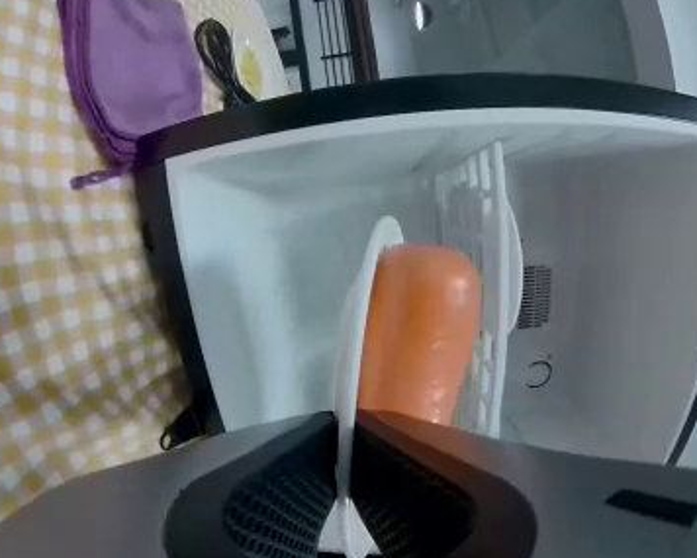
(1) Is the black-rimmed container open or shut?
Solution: It is open
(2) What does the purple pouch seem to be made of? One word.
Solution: Fabric
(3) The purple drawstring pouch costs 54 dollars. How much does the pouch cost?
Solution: 54 dollars
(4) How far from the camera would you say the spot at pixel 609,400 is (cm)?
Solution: 28.0 centimeters
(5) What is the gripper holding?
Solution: It is holding the edge of a thin white plate.
